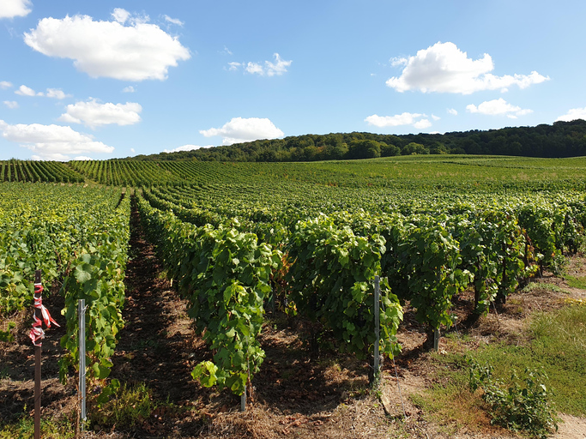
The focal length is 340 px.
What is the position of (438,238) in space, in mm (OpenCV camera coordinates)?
(2285, 303, 5365)

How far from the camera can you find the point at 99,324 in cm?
433

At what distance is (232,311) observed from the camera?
13.8 feet

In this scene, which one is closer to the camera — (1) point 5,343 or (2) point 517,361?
(2) point 517,361

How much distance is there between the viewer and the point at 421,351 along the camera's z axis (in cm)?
571

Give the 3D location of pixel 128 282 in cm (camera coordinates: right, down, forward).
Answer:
(-509, 195, 1070)

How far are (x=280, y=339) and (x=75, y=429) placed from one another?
11.1ft

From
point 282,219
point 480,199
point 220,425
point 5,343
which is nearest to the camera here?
point 220,425

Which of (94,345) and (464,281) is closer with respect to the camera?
(94,345)

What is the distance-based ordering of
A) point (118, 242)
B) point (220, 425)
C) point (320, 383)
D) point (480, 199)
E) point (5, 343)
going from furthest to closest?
point (480, 199) > point (118, 242) > point (5, 343) > point (320, 383) > point (220, 425)

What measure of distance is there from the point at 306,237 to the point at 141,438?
138 inches

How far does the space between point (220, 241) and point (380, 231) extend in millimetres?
3480

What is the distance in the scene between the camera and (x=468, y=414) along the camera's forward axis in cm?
403

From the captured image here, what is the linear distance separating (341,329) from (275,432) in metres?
1.65

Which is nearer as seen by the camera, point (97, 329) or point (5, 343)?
point (97, 329)

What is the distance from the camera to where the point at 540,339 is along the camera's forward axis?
5.63 m

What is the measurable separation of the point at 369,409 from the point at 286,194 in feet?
93.1

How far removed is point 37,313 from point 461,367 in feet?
18.1

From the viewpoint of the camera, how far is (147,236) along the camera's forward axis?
56.0 ft

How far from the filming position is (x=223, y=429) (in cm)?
394

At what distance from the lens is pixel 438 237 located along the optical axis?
5369mm

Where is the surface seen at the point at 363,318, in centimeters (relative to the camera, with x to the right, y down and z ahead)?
(99, 139, 483)

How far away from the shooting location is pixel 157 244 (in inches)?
537
